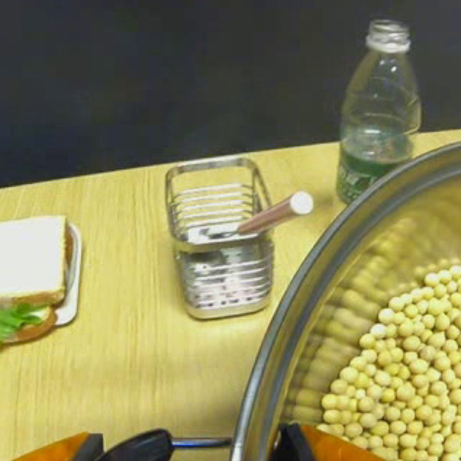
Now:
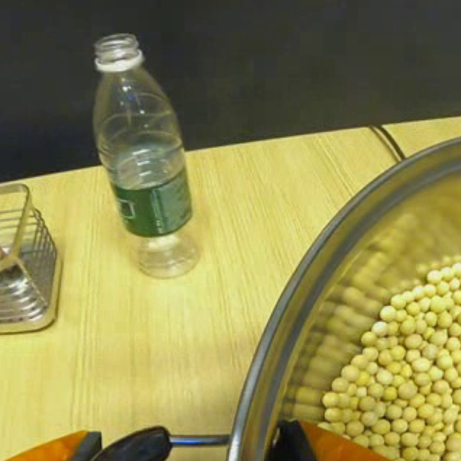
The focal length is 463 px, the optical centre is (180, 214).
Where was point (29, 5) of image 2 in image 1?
out of view
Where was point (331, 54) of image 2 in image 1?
[446, 60]
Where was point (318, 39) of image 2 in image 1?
[438, 46]
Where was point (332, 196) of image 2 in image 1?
out of view
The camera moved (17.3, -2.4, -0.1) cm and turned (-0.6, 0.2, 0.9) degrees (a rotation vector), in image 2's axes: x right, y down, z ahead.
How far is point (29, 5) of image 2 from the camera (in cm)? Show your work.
Same point in image 1: out of view, so can't triangulate
Depth by eye ≈ 45.5 cm
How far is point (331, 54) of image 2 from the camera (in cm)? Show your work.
Same point in image 1: (446, 60)
Lens distortion: too large to triangulate
Depth by eye ≈ 53.8 cm
